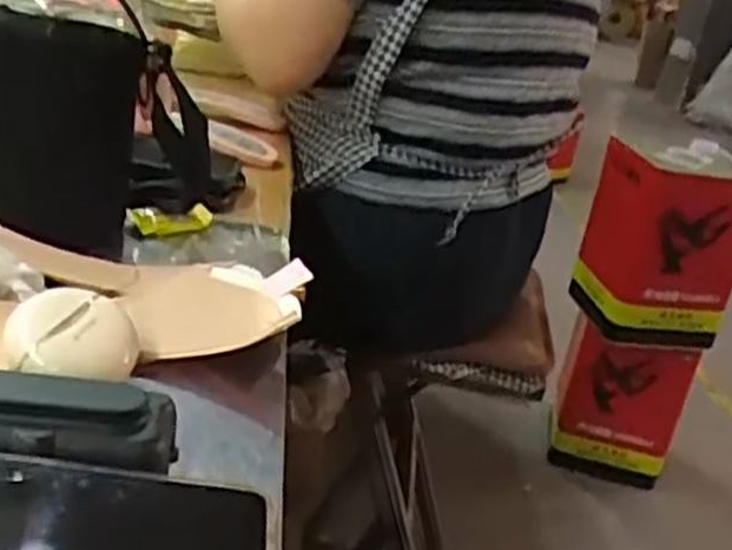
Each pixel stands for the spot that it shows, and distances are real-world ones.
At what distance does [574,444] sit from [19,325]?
1.720 m

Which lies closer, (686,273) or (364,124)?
(364,124)

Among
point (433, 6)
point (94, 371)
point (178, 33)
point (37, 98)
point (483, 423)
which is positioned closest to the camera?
point (94, 371)

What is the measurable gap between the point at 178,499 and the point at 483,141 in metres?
0.600

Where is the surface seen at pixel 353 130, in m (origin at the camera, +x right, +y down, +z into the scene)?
(-0.013, -0.145, 0.913)

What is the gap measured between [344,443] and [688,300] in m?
0.720

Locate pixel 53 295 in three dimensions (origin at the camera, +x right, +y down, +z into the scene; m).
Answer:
(-0.149, 0.010, 0.443)

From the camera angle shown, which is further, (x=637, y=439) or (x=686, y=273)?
(x=637, y=439)

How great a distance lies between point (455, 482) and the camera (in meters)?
1.907

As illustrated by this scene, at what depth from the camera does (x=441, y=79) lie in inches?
33.56

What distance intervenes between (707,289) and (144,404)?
1.545m

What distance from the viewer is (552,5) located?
0.862 m

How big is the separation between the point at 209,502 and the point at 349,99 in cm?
58.1

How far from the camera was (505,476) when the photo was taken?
1965 millimetres

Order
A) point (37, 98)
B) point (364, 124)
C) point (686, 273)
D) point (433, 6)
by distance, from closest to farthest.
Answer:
point (37, 98) < point (433, 6) < point (364, 124) < point (686, 273)

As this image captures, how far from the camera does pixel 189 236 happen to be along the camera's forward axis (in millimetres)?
650

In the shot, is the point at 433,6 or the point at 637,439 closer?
the point at 433,6

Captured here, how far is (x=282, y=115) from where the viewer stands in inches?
37.92

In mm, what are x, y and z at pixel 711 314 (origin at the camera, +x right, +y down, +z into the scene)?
(685, 78, 1777)

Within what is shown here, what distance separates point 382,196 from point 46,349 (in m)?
0.532

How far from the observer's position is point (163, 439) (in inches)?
15.40

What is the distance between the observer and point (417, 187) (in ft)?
2.999

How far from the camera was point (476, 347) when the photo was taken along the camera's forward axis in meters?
1.035
